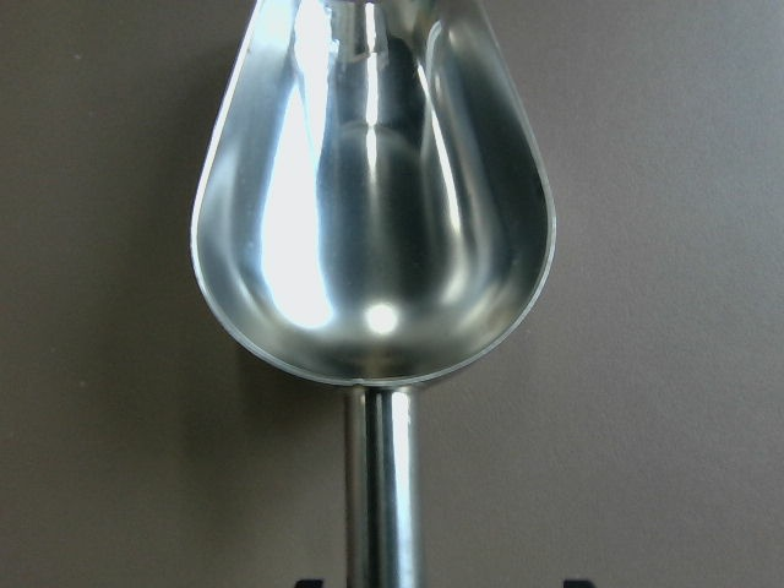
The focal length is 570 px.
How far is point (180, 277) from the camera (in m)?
0.192
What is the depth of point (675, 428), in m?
0.183
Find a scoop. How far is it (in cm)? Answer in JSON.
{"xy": [374, 226], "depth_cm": 18.4}
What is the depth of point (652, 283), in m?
0.191
